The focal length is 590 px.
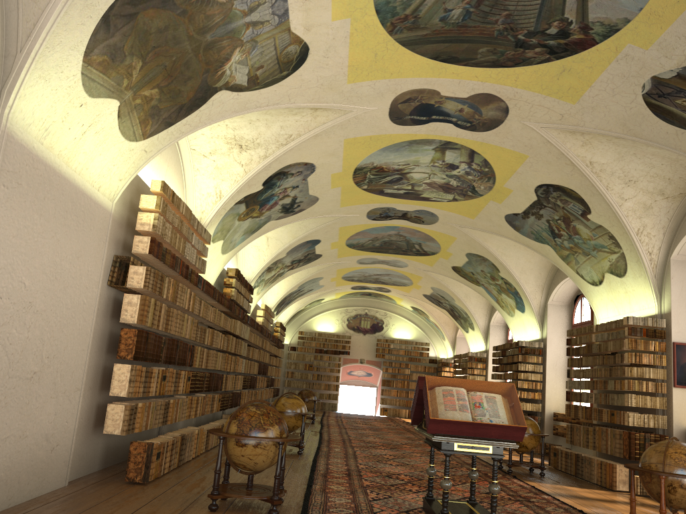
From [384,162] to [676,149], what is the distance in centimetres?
678

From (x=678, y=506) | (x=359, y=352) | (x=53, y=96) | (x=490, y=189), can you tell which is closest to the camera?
(x=53, y=96)

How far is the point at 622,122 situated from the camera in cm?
1084

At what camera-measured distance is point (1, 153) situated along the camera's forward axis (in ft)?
20.0

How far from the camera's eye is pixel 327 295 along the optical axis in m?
36.8

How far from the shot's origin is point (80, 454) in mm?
9036

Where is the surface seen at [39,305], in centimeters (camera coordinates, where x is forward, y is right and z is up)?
(721, -368, -45)

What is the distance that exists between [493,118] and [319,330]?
91.4ft

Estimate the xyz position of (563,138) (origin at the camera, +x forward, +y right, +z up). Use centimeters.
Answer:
(1231, 456, 271)

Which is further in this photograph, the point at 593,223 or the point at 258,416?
the point at 593,223

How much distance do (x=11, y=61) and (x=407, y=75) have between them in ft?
22.3

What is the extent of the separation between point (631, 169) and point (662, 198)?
3.78ft

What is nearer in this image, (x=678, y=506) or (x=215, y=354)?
(x=678, y=506)

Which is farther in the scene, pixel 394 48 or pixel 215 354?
pixel 215 354

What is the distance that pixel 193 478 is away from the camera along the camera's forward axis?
984 centimetres

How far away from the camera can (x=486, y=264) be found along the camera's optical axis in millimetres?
22233

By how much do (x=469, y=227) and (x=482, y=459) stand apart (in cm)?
731

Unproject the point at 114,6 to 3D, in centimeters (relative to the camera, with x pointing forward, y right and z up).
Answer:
(660, -254, 292)

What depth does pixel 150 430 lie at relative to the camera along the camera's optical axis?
12.5 metres

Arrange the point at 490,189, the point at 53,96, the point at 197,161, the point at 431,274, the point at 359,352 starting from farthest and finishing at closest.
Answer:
the point at 359,352 > the point at 431,274 > the point at 490,189 > the point at 197,161 > the point at 53,96

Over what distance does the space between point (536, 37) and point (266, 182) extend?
7.09m

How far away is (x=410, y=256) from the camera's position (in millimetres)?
25782

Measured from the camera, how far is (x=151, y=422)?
10.3 metres
